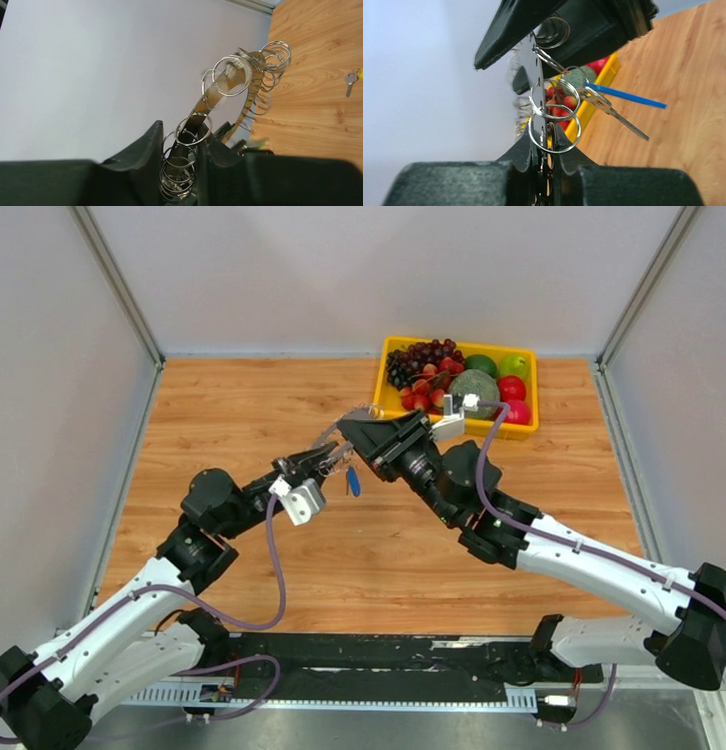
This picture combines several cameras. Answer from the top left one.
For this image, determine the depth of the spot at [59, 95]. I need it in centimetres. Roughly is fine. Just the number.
65
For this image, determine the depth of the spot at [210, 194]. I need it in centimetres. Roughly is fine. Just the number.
6
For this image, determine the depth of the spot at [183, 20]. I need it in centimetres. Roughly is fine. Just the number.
72
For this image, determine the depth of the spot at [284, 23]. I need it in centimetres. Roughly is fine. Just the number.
64
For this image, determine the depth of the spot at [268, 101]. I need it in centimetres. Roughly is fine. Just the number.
63
